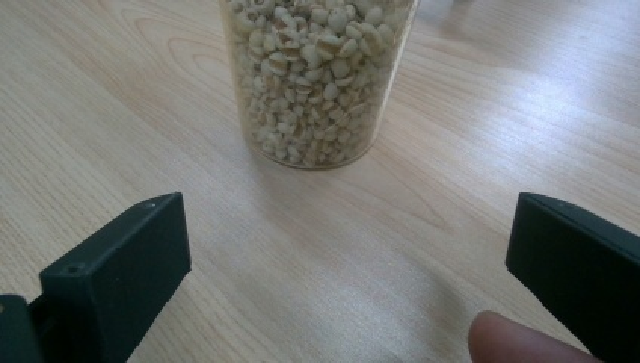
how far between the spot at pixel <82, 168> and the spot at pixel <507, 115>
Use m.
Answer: 0.214 metres
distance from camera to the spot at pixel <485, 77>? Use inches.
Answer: 7.8 inches
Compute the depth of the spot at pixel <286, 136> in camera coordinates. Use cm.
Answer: 13.6 centimetres
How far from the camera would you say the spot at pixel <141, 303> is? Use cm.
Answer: 7.1 centimetres
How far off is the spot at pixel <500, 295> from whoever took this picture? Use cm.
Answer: 12.3 centimetres
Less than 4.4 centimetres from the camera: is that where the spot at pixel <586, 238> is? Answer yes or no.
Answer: no
